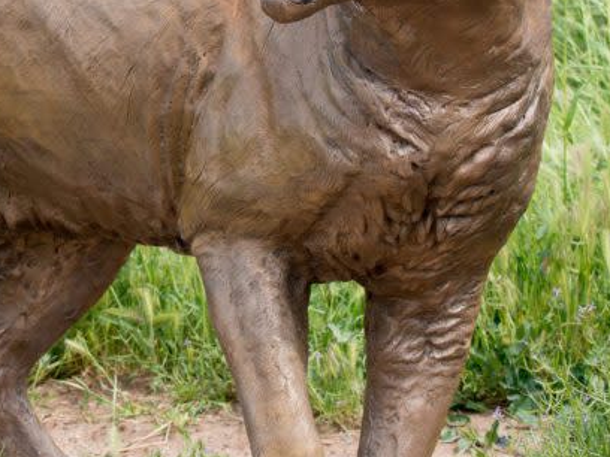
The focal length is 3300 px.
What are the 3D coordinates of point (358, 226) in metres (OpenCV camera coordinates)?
(0.11, 0.00, 6.60)

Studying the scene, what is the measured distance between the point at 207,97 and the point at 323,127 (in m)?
0.46

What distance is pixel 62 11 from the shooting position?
23.7 feet

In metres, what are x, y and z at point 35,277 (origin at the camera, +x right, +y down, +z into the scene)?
(-0.71, 0.13, 8.63)

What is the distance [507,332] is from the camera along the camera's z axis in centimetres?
1030

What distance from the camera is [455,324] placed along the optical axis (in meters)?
7.11

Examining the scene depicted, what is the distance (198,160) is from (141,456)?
3229 millimetres

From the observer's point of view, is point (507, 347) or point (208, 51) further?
point (507, 347)

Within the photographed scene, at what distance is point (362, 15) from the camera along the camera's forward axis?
632cm

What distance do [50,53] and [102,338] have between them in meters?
3.93

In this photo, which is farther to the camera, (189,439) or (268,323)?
(189,439)

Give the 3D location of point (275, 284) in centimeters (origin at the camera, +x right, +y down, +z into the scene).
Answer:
(-6, 11, 668)

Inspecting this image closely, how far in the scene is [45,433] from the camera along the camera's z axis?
29.3 ft

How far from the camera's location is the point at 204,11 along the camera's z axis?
22.6ft

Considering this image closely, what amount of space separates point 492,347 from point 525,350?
0.45 feet

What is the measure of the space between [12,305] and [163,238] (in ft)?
4.37

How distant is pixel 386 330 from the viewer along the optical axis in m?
7.16

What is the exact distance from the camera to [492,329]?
407 inches

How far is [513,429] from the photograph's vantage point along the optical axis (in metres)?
9.98

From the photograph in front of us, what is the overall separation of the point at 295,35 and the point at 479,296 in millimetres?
876

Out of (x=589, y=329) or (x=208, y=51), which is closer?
(x=208, y=51)
